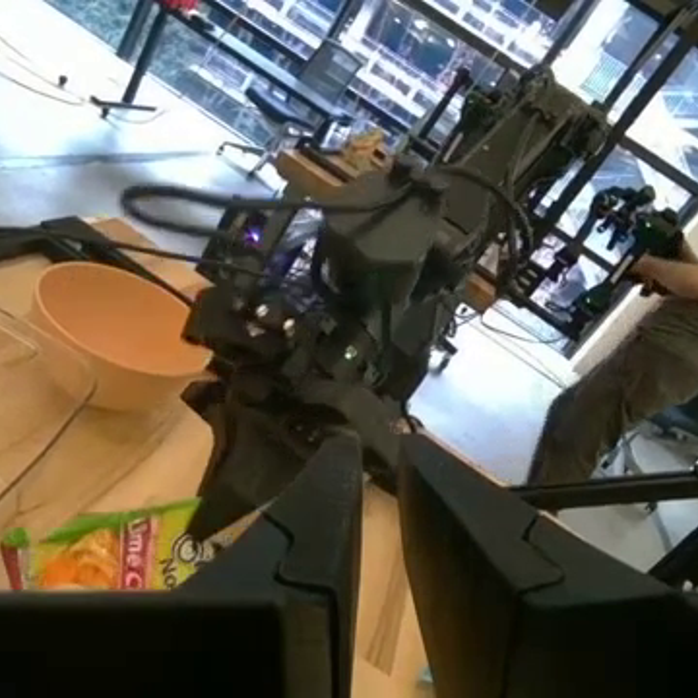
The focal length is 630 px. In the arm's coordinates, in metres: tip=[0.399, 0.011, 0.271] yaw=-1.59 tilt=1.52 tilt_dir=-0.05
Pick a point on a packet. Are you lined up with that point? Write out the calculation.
Packet: pixel (103, 553)
Where the gripper would land, going straight down: below the image
Offset right in the image: about -0.027 m
Offset up in the image: about 0.196 m
Image right, in the arm's axes = (cos(yaw), sin(yaw)) = (cos(-1.59), sin(-1.59)) = (-0.019, -1.000)
Image up, in the arm's axes = (-sin(yaw), cos(yaw)) = (1.000, -0.019)
Move = offset right * image right + offset up * image up = -0.027 * (-0.019, -1.000) + 0.196 * (1.000, -0.019) = (0.197, 0.023) m
Goal = tip + move = (0.399, 0.011) + (0.197, 0.023) = (0.596, 0.034) m
Length of the move = sqrt(0.197^2 + 0.023^2) = 0.198 m
Lined up (within 0.02 m)? 0.198 >= 0.02, so no
